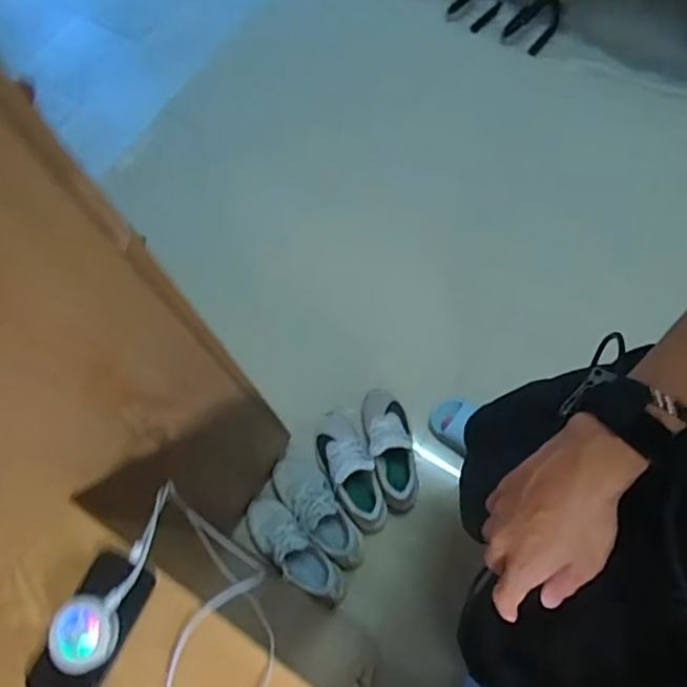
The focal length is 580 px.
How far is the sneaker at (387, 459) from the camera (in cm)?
127.0
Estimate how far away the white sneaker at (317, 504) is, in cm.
125.4
